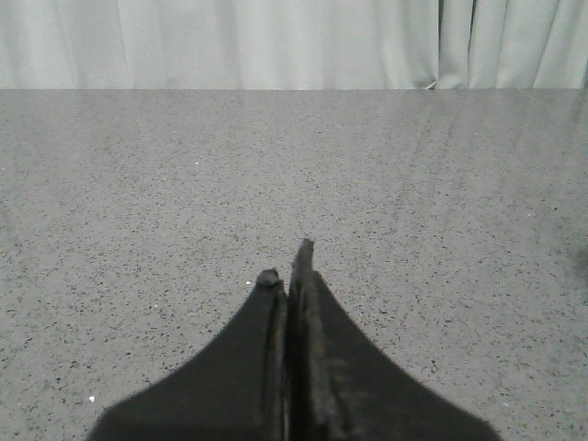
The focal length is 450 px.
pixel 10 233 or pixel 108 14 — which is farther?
pixel 108 14

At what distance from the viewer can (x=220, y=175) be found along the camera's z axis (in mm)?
520

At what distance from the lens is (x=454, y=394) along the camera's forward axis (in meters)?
0.283

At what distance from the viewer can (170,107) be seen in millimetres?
702

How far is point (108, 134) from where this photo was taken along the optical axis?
0.613 m

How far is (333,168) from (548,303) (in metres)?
0.268

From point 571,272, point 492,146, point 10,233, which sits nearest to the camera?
point 571,272

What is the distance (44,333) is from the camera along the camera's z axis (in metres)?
0.320

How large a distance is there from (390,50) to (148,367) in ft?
2.136

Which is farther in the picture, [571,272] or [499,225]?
[499,225]

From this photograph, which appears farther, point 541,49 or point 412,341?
point 541,49

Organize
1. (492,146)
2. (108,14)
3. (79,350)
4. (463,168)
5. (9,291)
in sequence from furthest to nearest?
(108,14), (492,146), (463,168), (9,291), (79,350)

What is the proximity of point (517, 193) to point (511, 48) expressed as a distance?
39.8 centimetres

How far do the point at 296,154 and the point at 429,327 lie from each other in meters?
0.300

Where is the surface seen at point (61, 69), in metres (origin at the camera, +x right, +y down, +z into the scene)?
(-0.387, -0.216, 0.752)

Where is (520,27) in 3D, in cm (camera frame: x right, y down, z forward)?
(37.6, -28.8, 75.7)

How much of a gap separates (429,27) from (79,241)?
619mm

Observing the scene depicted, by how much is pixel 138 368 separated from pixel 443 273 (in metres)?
0.247

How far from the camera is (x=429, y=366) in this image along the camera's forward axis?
0.985 feet

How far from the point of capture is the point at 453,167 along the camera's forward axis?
0.544 m

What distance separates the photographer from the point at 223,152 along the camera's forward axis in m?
0.574

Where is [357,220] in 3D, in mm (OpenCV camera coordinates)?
(62, 21, 444)

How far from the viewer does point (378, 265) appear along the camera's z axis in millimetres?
387
